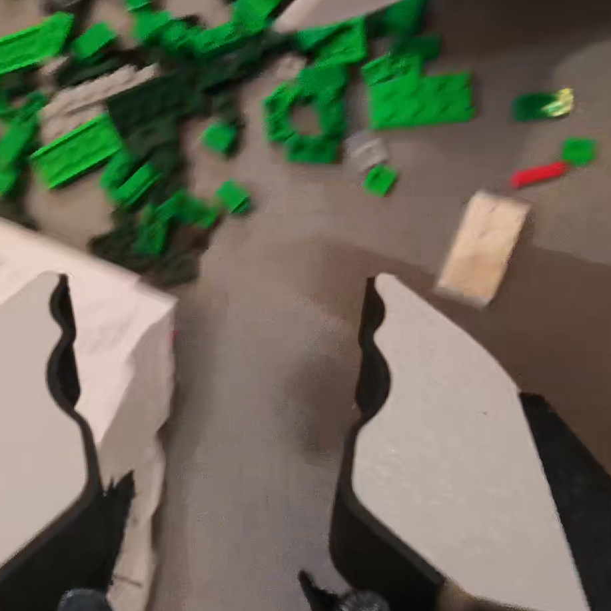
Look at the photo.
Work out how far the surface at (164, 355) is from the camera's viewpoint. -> 171 mm from the camera.
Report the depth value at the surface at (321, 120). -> 188 mm from the camera.
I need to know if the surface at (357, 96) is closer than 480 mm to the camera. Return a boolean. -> true
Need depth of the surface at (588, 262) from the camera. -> Somewhere near 189 mm.
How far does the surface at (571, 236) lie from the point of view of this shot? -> Depth: 191 mm.
